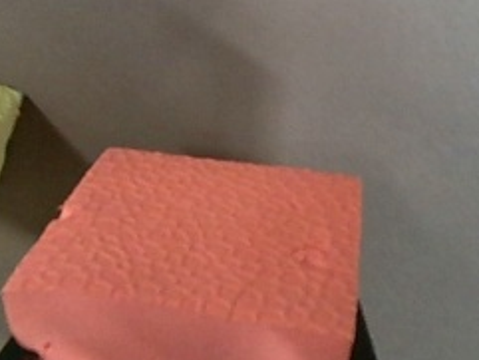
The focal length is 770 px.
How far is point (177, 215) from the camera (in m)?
0.15
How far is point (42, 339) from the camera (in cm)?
13.2
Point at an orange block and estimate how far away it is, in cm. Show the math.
Location: (183, 303)
Edges: (20, 343), (350, 343)
Size in pixels = 350 - 20 = 330 px
Real size: about 5.6 cm
Distance from the camera = focal length * real size / size in pixels = 770 * 5.6 / 330 = 13.1 cm
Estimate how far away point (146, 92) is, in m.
0.22
